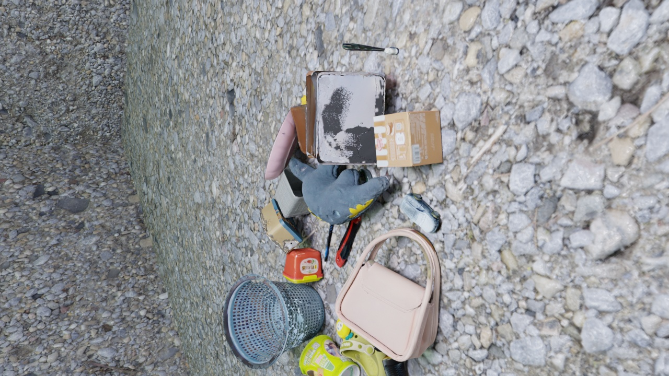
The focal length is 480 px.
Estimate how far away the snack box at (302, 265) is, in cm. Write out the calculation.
Edges: (282, 273), (322, 273)
Real size parallel to the image plane: about 10.4 cm
Size in the image = 322 - 282 = 40 px
Distance = focal length * real size / size in the image = 480 * 10.4 / 40 = 124.8 cm
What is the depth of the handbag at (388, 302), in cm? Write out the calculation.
Edges: (397, 228), (398, 362)
Real size parallel to the image plane: about 25.8 cm
Size in the image = sqrt((398 - 397)^2 + (362 - 228)^2) = 134 px
Distance = focal length * real size / size in the image = 480 * 25.8 / 134 = 92.4 cm
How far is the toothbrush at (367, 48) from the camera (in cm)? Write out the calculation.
Edges: (342, 45), (399, 51)
Real size parallel to the image plane: about 11.6 cm
Size in the image = sqrt((399 - 342)^2 + (51 - 45)^2) = 57 px
Distance = focal length * real size / size in the image = 480 * 11.6 / 57 = 97.7 cm
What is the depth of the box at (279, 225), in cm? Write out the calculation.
Edges: (263, 207), (294, 247)
Real size parallel to the image plane: about 13.4 cm
Size in the image = sqrt((294 - 263)^2 + (247 - 207)^2) = 51 px
Distance = focal length * real size / size in the image = 480 * 13.4 / 51 = 126.1 cm
